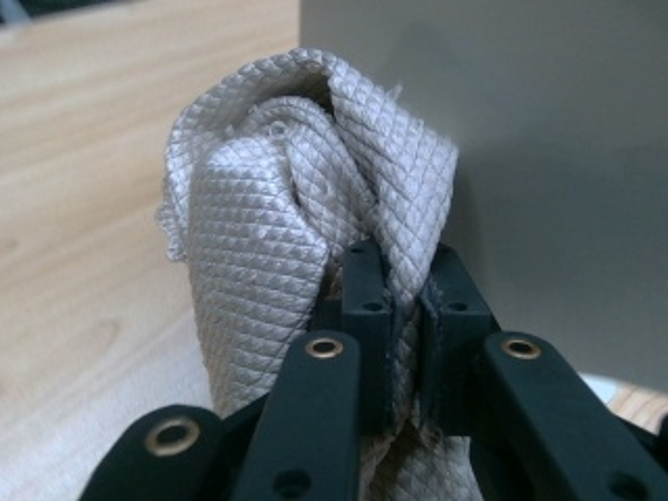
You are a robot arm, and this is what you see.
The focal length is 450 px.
- camera range gap the grey woven cloth @ (274, 188) over pixel (345, 345) (cm): 3.1
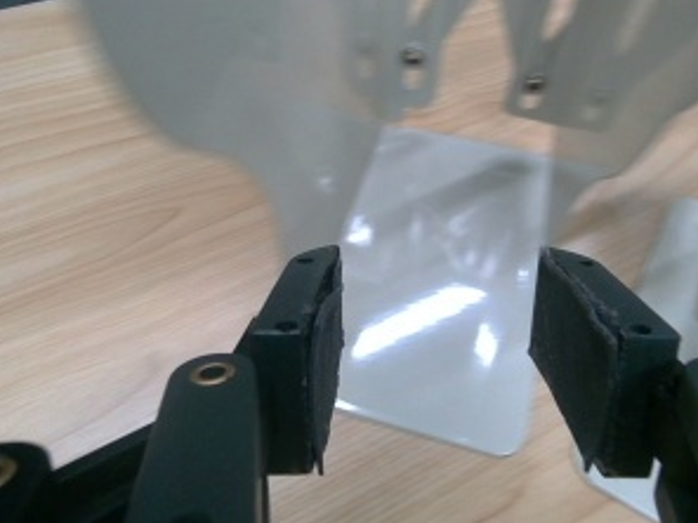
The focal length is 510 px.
- camera range gap pixel (357, 281) over pixel (286, 465) (cm): 12.2
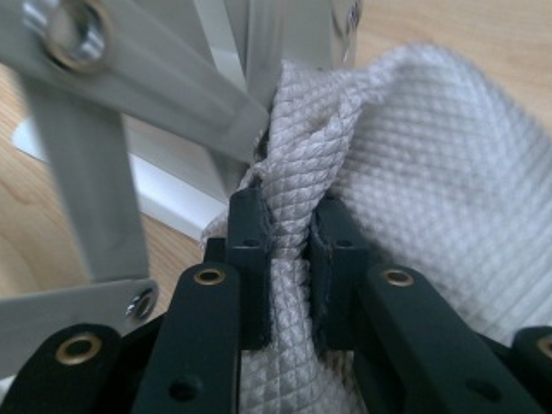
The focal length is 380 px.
- camera range gap pixel (31, 245) over pixel (330, 321) (cm): 6.2
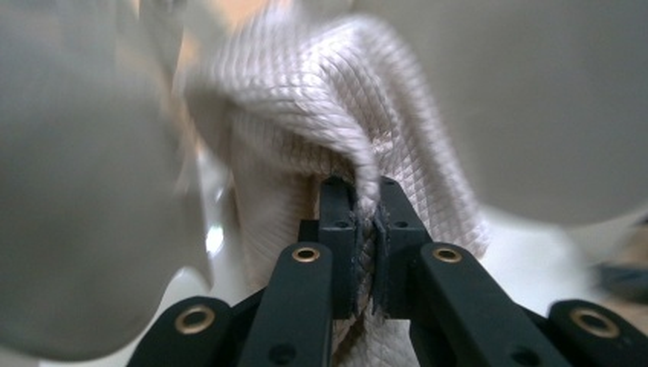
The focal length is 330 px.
- camera range gap pixel (624, 288) over pixel (442, 260) (cm): 7.9
